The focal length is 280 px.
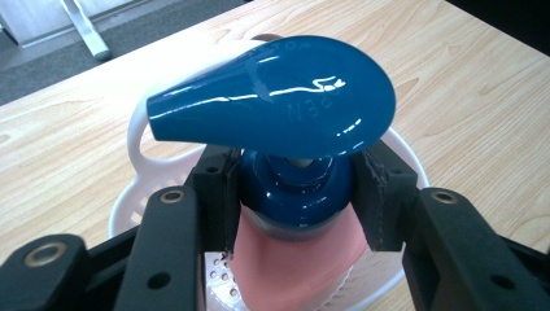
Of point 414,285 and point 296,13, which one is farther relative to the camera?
point 296,13

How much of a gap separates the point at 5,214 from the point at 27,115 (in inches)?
3.84

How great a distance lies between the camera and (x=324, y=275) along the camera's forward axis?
98 millimetres

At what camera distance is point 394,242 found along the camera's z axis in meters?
0.085

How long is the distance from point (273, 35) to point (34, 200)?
0.907ft

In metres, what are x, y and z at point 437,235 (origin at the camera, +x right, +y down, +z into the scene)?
(0.036, 0.018, 0.062)

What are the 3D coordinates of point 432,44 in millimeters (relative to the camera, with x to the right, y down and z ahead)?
(183, -129, 325)

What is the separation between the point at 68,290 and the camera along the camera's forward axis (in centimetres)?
5.3

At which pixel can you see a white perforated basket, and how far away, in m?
[139,195], 0.128 m

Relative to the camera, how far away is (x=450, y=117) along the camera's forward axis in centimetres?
27.1

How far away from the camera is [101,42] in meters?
1.181

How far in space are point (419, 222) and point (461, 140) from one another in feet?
0.755

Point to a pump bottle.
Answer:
(286,188)

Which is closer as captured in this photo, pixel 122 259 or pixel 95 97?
pixel 122 259

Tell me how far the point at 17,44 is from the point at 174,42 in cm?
137.8

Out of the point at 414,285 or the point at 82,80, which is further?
the point at 82,80

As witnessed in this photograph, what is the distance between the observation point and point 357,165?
0.097m

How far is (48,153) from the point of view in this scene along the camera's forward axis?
0.787 ft

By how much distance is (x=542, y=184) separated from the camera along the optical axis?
9.31 inches
